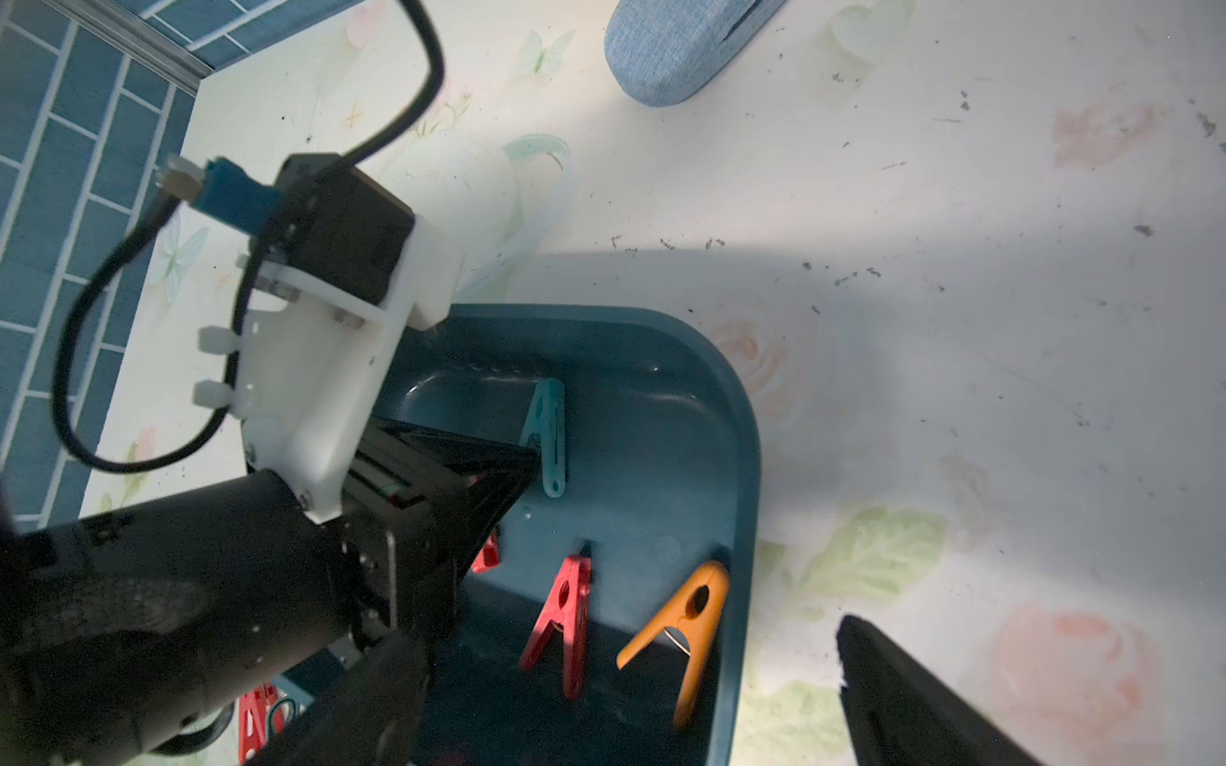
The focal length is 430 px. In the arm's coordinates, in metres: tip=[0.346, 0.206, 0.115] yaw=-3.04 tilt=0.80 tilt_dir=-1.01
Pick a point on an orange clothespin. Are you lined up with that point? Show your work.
Orange clothespin: pixel (689, 609)
Spot straight below the gripper: (712, 583)
Offset right in the image ~ -0.010 m
Offset up in the image ~ -0.010 m
Image right, in the arm's axes = (cos(yaw), sin(yaw)) = (cos(-3.04), sin(-3.04)) = (-0.995, -0.101)
Image up, in the arm's axes = (-sin(yaw), cos(yaw)) = (0.101, -0.995)
Move = offset right * image right + offset up * image up = -0.010 * (-0.995, -0.101) + (-0.010) * (0.101, -0.995) = (0.009, 0.011) m
Goal = tip + move = (0.346, 0.206) + (0.009, 0.011) = (0.355, 0.217) m
Distance to move = sqrt(0.009**2 + 0.011**2) = 0.014 m
Lined up (within 0.02 m)? 0.014 < 0.02, so yes
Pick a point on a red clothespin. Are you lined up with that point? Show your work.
Red clothespin: pixel (565, 617)
Spot straight below the gripper: (712, 583)
Offset right in the image ~ -0.067 m
Offset up in the image ~ -0.018 m
Image right, in the arm's axes = (cos(yaw), sin(yaw)) = (cos(-3.04), sin(-3.04)) = (-0.995, -0.101)
Image up, in the arm's axes = (-sin(yaw), cos(yaw)) = (0.101, -0.995)
Move = offset right * image right + offset up * image up = -0.067 * (-0.995, -0.101) + (-0.018) * (0.101, -0.995) = (0.065, 0.025) m
Goal = tip + move = (0.346, 0.206) + (0.065, 0.025) = (0.411, 0.231) m
Distance to move = sqrt(0.065**2 + 0.025**2) = 0.070 m
Lined up (within 0.02 m)? 0.070 >= 0.02, so no
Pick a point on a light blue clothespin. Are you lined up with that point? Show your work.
Light blue clothespin: pixel (548, 438)
Spot straight below the gripper: (712, 583)
Offset right in the image ~ -0.080 m
Offset up in the image ~ 0.058 m
Image right, in the arm's axes = (cos(yaw), sin(yaw)) = (cos(-3.04), sin(-3.04)) = (-0.995, -0.101)
Image up, in the arm's axes = (-sin(yaw), cos(yaw)) = (0.101, -0.995)
Move = offset right * image right + offset up * image up = -0.080 * (-0.995, -0.101) + 0.058 * (0.101, -0.995) = (0.085, -0.050) m
Goal = tip + move = (0.346, 0.206) + (0.085, -0.050) = (0.431, 0.156) m
Distance to move = sqrt(0.085**2 + (-0.050)**2) = 0.099 m
Lined up (within 0.02 m)? 0.099 >= 0.02, so no
